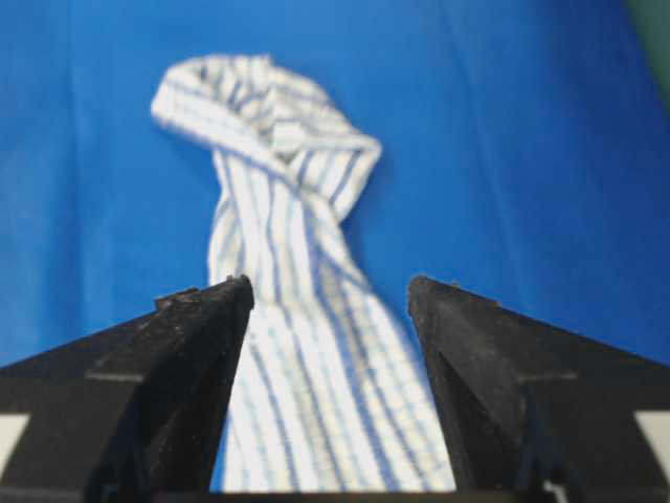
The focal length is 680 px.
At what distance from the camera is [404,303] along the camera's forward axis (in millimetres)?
420

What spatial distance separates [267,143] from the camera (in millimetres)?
443

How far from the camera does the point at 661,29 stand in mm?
529

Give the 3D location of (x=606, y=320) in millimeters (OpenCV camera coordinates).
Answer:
(175, 37, 430)

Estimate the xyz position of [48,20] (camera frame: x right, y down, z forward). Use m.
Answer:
(-0.201, -0.172, 0.484)

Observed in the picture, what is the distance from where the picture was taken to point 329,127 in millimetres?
456

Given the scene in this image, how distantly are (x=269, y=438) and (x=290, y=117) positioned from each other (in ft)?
0.69

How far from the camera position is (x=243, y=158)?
0.44 meters

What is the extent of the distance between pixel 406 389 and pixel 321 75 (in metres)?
0.23

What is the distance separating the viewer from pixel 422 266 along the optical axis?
0.43 meters

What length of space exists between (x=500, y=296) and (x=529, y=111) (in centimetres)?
14.7

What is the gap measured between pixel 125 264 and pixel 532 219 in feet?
0.87

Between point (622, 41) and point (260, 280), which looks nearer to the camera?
point (260, 280)

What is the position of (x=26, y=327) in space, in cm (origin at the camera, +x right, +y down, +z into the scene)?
(-17.8, 3.9, 39.8)

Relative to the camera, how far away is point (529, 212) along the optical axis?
45.7 cm

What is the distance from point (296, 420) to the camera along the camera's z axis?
1.255 ft

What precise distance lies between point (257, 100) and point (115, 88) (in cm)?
9.8

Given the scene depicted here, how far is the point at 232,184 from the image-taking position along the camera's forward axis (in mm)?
435

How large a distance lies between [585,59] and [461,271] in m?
0.21
